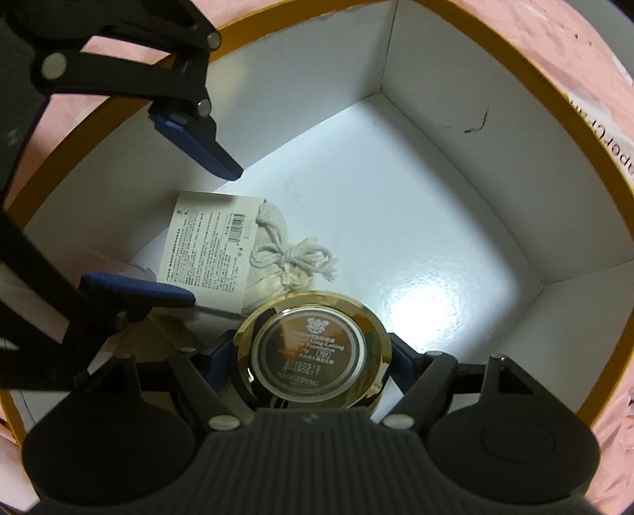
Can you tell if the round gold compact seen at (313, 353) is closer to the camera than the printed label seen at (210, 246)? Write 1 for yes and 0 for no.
1
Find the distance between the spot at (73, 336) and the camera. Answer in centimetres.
roughly 7 cm
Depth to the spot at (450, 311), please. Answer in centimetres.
roughly 18 cm
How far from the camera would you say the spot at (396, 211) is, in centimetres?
roughly 19 cm
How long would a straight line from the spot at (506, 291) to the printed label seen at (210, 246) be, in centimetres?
roughly 20 cm
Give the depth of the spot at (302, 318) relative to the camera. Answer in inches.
roughly 5 in
